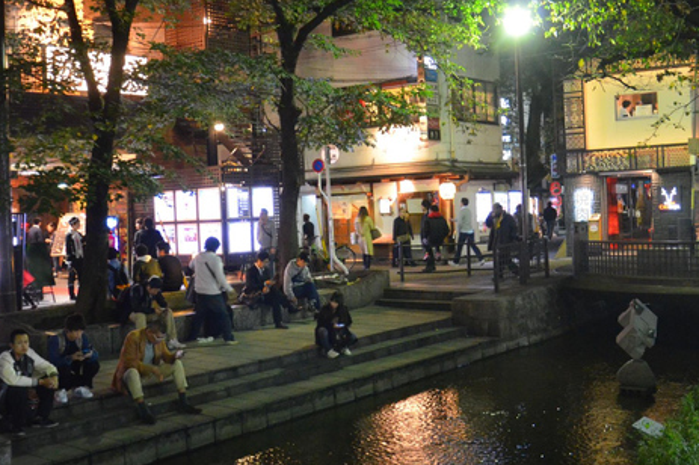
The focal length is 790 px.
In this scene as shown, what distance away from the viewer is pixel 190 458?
9955mm

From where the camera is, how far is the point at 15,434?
9161 millimetres

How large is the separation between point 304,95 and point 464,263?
1167cm

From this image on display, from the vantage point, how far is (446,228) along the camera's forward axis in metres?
25.3

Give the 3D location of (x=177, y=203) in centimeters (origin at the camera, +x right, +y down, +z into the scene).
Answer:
(-535, -91, 2454)

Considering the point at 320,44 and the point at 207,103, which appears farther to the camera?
the point at 320,44

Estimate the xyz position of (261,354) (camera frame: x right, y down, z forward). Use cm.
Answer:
(-151, 210, 1356)

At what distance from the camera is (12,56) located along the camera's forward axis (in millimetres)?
13720

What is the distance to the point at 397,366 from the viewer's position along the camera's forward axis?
14.1 m

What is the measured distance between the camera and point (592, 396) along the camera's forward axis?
41.4ft

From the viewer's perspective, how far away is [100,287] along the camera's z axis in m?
14.3

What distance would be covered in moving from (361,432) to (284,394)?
1.51 m

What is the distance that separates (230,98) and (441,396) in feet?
24.5

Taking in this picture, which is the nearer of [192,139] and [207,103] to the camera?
[207,103]

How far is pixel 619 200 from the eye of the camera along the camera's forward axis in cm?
3601

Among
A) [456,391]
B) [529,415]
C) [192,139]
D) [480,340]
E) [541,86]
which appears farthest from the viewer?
[541,86]

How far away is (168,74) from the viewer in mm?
14797

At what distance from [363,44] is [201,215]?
1129cm

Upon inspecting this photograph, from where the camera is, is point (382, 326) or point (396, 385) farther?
point (382, 326)

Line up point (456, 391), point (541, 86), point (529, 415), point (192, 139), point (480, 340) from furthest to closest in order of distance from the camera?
point (541, 86) > point (192, 139) > point (480, 340) > point (456, 391) > point (529, 415)

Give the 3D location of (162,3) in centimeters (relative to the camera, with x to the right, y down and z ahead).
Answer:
(-394, -481, 1665)

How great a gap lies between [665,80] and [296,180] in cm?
2184

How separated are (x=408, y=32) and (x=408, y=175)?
1198 centimetres
